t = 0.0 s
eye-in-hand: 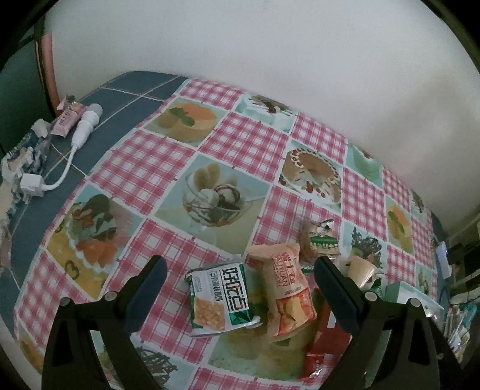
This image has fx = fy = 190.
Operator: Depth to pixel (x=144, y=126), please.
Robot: 27.4 centimetres.
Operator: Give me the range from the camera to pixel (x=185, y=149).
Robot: 26.2 centimetres.
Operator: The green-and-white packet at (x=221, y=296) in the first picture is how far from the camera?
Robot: 14.9 centimetres.
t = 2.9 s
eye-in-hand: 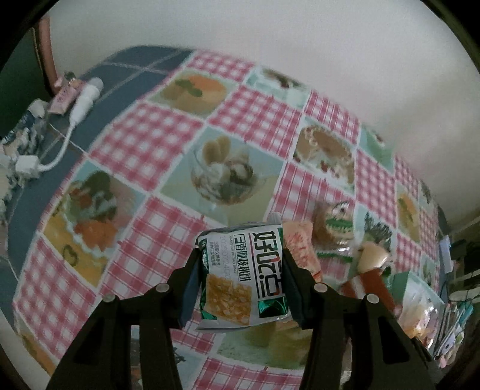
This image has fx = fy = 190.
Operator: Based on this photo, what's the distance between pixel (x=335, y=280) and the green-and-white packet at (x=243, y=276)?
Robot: 14.9 centimetres.
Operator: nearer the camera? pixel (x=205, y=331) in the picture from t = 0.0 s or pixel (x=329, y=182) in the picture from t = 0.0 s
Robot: Pixel (x=205, y=331) in the picture from t = 0.0 s.
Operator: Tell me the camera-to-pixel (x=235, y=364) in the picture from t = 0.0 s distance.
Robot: 13.6 centimetres.
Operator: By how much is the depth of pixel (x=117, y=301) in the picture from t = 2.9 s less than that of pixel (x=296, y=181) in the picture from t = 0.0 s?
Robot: 21.1 centimetres.
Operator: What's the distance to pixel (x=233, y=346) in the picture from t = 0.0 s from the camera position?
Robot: 14.8 centimetres.
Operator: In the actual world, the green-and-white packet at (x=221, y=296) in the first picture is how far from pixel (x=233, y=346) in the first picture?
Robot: 6.3 centimetres.
